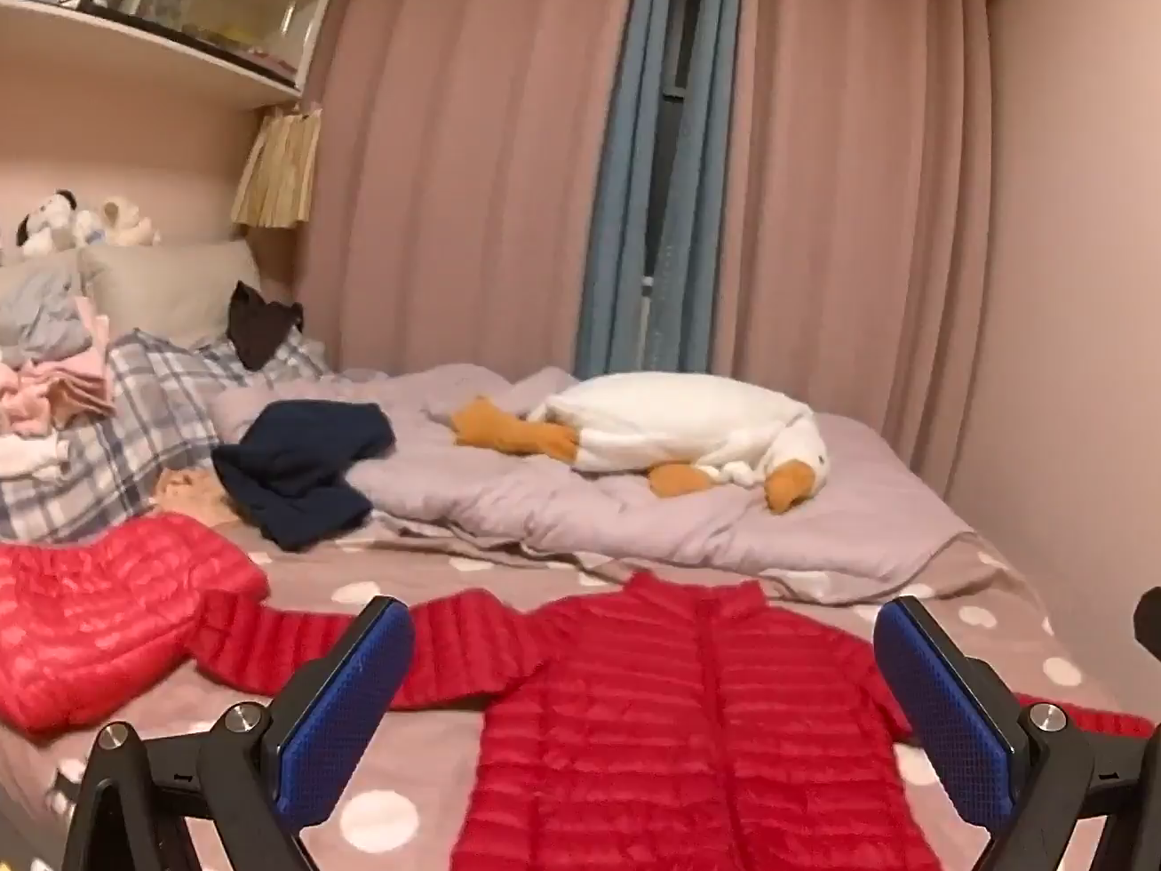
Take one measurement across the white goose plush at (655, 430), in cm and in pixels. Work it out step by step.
Physical size ~ 76.1 cm
Edges: (468, 404), (827, 455)
Apparent size = sqrt((827 - 468)**2 + (455 - 404)**2) = 363 px
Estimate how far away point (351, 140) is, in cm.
144.4
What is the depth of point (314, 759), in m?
0.07
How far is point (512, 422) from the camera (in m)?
1.07
